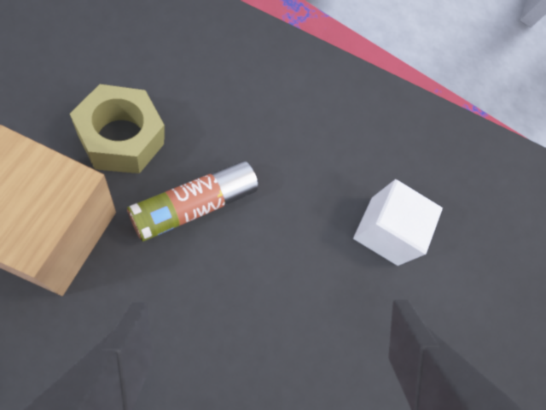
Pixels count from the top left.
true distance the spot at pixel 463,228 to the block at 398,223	0.072m
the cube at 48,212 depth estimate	0.157m
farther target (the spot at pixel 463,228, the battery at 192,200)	the spot at pixel 463,228
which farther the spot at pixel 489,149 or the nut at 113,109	the spot at pixel 489,149
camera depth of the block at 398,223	0.212m
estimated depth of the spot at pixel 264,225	0.226m
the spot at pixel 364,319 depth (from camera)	0.221m
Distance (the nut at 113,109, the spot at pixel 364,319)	0.174m
